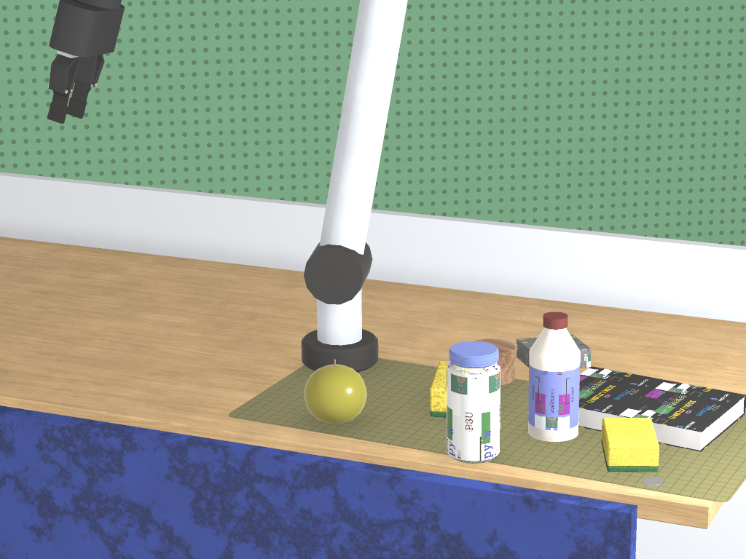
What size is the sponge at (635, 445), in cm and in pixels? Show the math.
Actual size ≈ 6.7 cm
Edges: (602, 445), (658, 445)
Size in the image = 658 - 602 = 56 px
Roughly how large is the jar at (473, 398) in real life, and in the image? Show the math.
Actual size ≈ 14.4 cm
Edges: (473, 341), (473, 463)
Size in the image = 463 - 341 = 122 px
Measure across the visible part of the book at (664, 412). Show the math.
Actual size ≈ 19.2 cm
Edges: (579, 396), (732, 425)
Size in the image = √((732 - 579)² + (425 - 396)²) = 156 px
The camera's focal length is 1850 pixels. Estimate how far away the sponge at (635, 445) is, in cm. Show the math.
Depth = focal length · actual size / size in the image = 1850 · 6.7 / 56 = 221.3 cm
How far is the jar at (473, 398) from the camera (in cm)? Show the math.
Depth = focal length · actual size / size in the image = 1850 · 14.4 / 122 = 218.4 cm
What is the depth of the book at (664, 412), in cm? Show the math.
Depth = focal length · actual size / size in the image = 1850 · 19.2 / 156 = 227.7 cm
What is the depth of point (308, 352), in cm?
251.4
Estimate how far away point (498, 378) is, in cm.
218.0
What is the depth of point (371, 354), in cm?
251.8
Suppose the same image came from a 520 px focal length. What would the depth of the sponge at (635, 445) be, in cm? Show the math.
Depth = focal length · actual size / size in the image = 520 · 6.7 / 56 = 62.2 cm
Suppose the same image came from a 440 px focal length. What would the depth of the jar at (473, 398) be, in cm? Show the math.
Depth = focal length · actual size / size in the image = 440 · 14.4 / 122 = 51.9 cm
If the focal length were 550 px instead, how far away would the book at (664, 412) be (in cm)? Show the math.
Depth = focal length · actual size / size in the image = 550 · 19.2 / 156 = 67.7 cm
